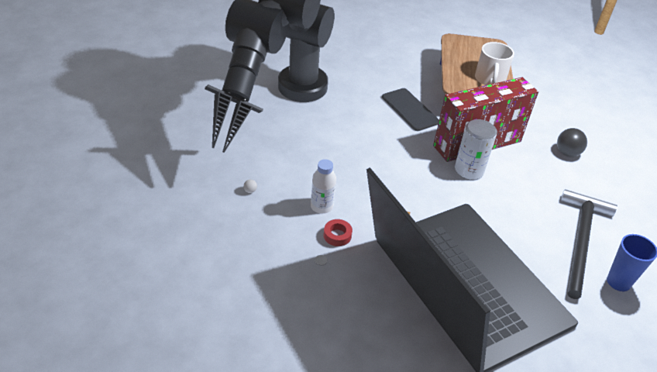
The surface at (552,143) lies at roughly 5.1 ft from the camera.
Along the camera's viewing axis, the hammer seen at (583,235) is 4.3 ft out.
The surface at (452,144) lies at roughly 4.8 ft from the camera.
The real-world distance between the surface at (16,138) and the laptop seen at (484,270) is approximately 3.4 ft.
